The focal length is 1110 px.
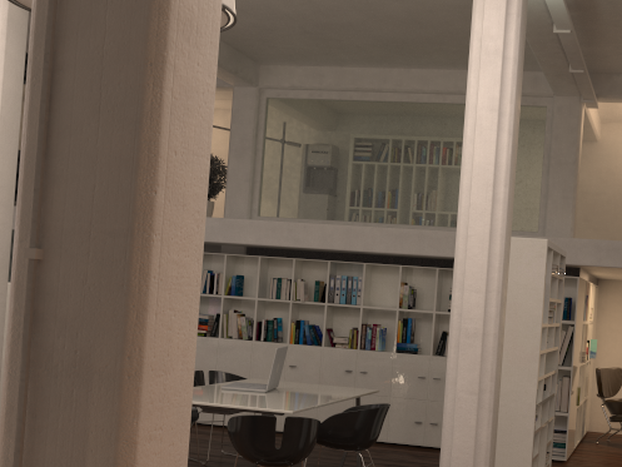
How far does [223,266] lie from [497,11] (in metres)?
8.23

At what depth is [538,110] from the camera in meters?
15.5

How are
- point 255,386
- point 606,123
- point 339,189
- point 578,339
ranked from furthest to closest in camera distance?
point 606,123 > point 339,189 > point 578,339 > point 255,386

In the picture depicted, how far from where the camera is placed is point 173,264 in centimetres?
313

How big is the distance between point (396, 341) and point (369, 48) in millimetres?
3982

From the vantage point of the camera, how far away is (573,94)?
1506 centimetres

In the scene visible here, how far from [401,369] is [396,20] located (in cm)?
480

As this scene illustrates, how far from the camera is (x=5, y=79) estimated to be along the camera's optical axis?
10.7 m

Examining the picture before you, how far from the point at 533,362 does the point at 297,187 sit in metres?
6.78

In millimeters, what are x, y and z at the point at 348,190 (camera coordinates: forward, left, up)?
(16307, -556, 620)

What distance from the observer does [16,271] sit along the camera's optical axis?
308 cm

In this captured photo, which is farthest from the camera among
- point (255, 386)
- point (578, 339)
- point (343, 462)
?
point (578, 339)

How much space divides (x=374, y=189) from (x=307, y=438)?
7450 millimetres

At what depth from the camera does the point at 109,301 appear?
2.99 meters

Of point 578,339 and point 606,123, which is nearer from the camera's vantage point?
point 578,339

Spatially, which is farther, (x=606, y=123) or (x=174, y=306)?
(x=606, y=123)

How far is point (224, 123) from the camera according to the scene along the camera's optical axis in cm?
2112

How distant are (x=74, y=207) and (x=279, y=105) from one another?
13.8 m

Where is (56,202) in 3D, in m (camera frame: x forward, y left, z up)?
(3.06, 0.68, 0.08)

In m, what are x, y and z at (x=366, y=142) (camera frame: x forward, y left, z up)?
(16.27, -0.81, 1.33)

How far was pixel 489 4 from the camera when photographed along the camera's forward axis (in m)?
9.14

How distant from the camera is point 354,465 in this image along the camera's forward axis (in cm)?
1321

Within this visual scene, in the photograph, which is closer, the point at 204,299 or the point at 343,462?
the point at 343,462
